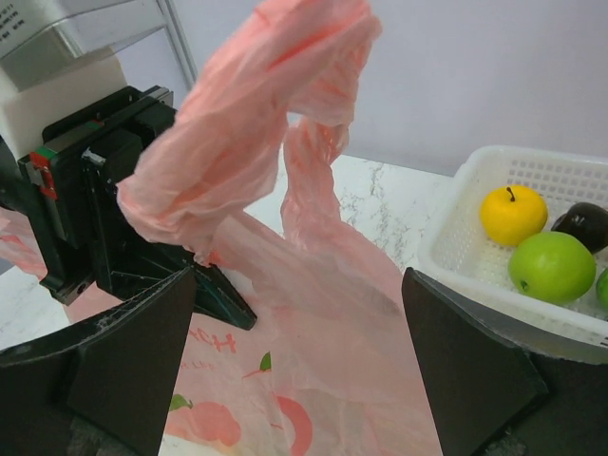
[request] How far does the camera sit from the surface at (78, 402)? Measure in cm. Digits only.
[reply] 7.3
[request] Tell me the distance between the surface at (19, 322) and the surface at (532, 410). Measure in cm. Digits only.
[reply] 70.6
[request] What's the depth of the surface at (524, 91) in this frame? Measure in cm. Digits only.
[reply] 52.2
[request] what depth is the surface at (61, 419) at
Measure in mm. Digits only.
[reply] 68
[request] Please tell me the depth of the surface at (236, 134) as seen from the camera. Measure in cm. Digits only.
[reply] 12.0
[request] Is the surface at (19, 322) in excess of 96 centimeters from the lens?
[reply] no
